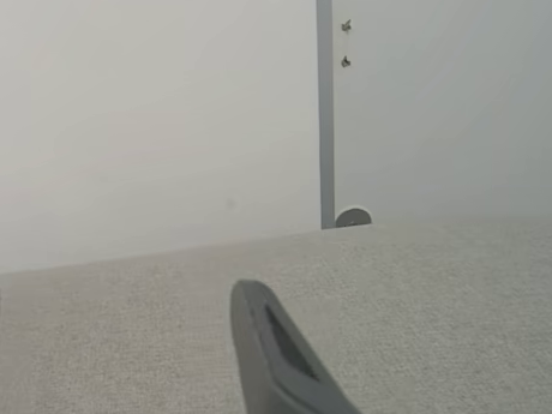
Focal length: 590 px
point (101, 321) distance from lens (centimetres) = 37.5
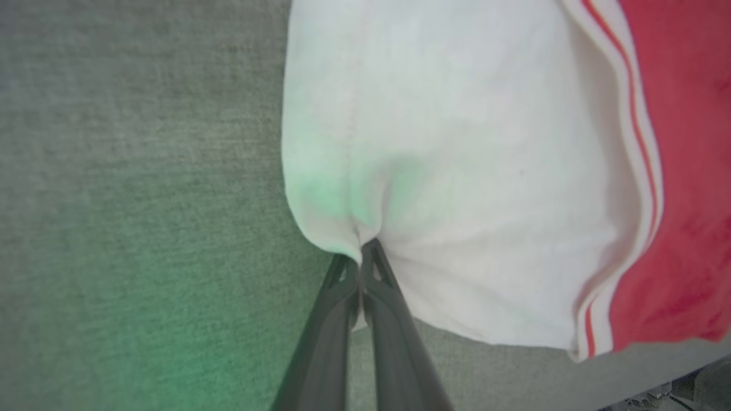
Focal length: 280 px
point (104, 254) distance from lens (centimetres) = 6.8
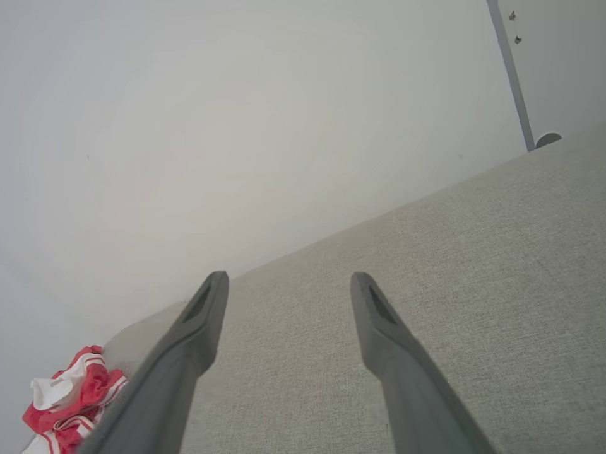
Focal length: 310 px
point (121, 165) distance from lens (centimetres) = 64.6
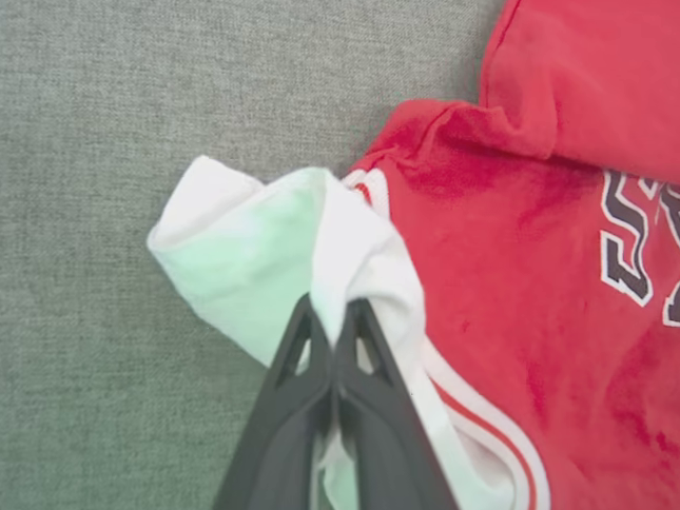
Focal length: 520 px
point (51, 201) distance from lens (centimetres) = 13.6
